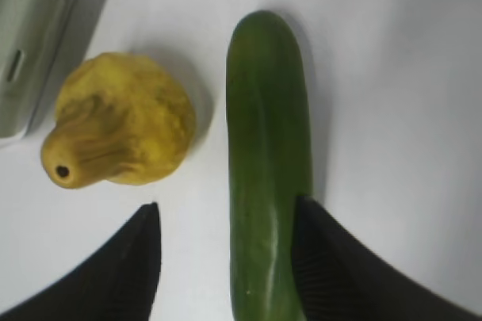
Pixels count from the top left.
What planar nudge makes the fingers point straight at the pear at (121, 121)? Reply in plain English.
In the wrist camera view, aligning the jaws with the pear at (121, 121) takes a move of 1.8 inches left and 0.4 inches up.
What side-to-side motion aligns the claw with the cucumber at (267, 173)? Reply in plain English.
I need to move sideways to line up with the cucumber at (267, 173), and the move is 0.8 inches right.
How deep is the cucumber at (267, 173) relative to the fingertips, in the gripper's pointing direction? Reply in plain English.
Along where the gripper points, the separation between its tips and the cucumber at (267, 173) is 2.4 inches.
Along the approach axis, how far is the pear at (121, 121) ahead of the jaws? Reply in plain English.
The fingertips would draw even with the pear at (121, 121) after a forward move of 2.6 inches.
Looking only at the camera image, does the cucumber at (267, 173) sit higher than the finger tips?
Yes.
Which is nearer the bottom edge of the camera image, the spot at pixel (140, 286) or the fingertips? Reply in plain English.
The spot at pixel (140, 286) is nearer the bottom of the camera image than the fingertips.
